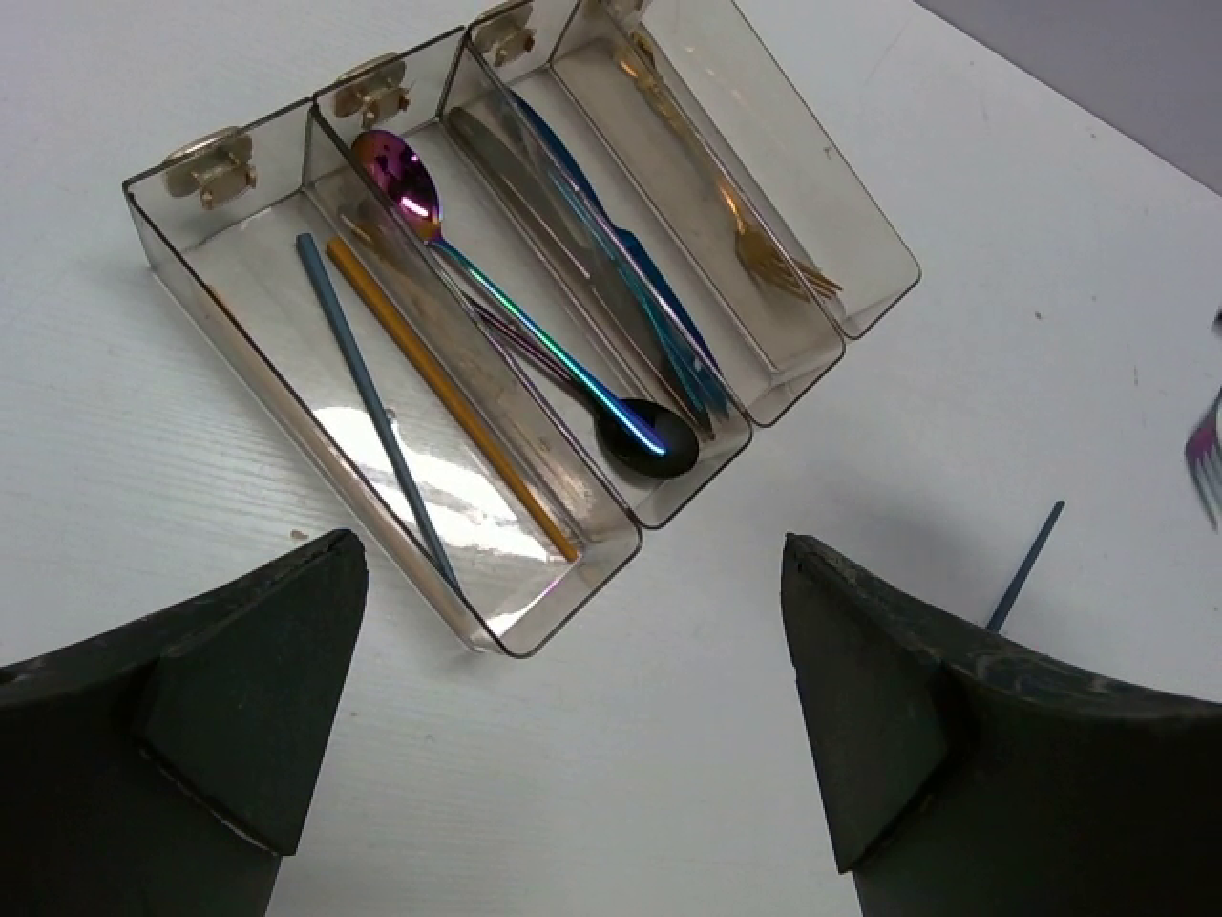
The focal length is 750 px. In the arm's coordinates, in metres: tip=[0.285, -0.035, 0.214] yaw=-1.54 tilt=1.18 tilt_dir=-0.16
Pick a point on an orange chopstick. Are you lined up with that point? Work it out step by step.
Orange chopstick: pixel (451, 394)
Where the gripper would land if lowered vertically: (388, 609)
Gap right in the picture ~ 0.020 m
Gap up in the picture ~ 0.100 m
Picture right, in the arm's axes = (cos(yaw), sin(yaw)) = (cos(-1.54), sin(-1.54)) = (0.031, -1.000)
Picture up, in the arm's axes = (-sin(yaw), cos(yaw)) = (1.000, 0.031)
Move = gap right * picture right + gap up * picture up = 0.020 * (0.031, -1.000) + 0.100 * (1.000, 0.031) = (0.101, -0.017) m
Target = tip + move = (0.285, -0.035) + (0.101, -0.017) = (0.386, -0.052) m
Length of the move = sqrt(0.101**2 + (-0.017)**2) = 0.102 m
Lined up (within 0.02 m)? 0.102 >= 0.02, so no
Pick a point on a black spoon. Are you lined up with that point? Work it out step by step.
Black spoon: pixel (673, 453)
Where the gripper would land if lowered vertically: (388, 609)
Gap right in the picture ~ 0.134 m
Gap up in the picture ~ 0.082 m
Picture right, in the arm's axes = (cos(yaw), sin(yaw)) = (cos(-1.54), sin(-1.54)) = (0.031, -1.000)
Picture up, in the arm's axes = (-sin(yaw), cos(yaw)) = (1.000, 0.031)
Move = gap right * picture right + gap up * picture up = 0.134 * (0.031, -1.000) + 0.082 * (1.000, 0.031) = (0.086, -0.131) m
Target = tip + move = (0.285, -0.035) + (0.086, -0.131) = (0.371, -0.166) m
Length of the move = sqrt(0.086**2 + (-0.131)**2) = 0.157 m
Lined up (within 0.02 m)? 0.157 >= 0.02, so no
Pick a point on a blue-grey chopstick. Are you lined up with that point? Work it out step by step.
Blue-grey chopstick: pixel (363, 383)
Where the gripper would land if lowered vertically: (388, 609)
Gap right in the picture ~ -0.021 m
Gap up in the picture ~ 0.100 m
Picture right, in the arm's axes = (cos(yaw), sin(yaw)) = (cos(-1.54), sin(-1.54)) = (0.031, -1.000)
Picture up, in the arm's axes = (-sin(yaw), cos(yaw)) = (1.000, 0.031)
Move = gap right * picture right + gap up * picture up = -0.021 * (0.031, -1.000) + 0.100 * (1.000, 0.031) = (0.099, 0.024) m
Target = tip + move = (0.285, -0.035) + (0.099, 0.024) = (0.384, -0.011) m
Length of the move = sqrt(0.099**2 + 0.024**2) = 0.102 m
Lined up (within 0.02 m)? 0.102 >= 0.02, so no
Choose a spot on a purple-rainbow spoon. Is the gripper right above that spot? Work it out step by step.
Purple-rainbow spoon: pixel (401, 176)
Where the gripper would land if lowered vertically: (388, 609)
Gap right in the picture ~ -0.015 m
Gap up in the picture ~ 0.196 m
Picture right, in the arm's axes = (cos(yaw), sin(yaw)) = (cos(-1.54), sin(-1.54)) = (0.031, -1.000)
Picture up, in the arm's axes = (-sin(yaw), cos(yaw)) = (1.000, 0.031)
Move = gap right * picture right + gap up * picture up = -0.015 * (0.031, -1.000) + 0.196 * (1.000, 0.031) = (0.196, 0.021) m
Target = tip + move = (0.285, -0.035) + (0.196, 0.021) = (0.481, -0.014) m
Length of the move = sqrt(0.196**2 + 0.021**2) = 0.197 m
Lined up (within 0.02 m)? 0.197 >= 0.02, so no
